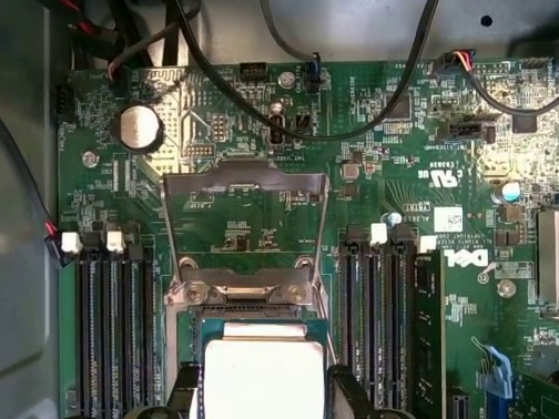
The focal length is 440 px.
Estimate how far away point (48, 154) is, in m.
0.20
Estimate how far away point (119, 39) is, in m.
0.18
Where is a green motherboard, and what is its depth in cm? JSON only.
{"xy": [410, 217], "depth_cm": 20.4}
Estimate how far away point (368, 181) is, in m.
0.20
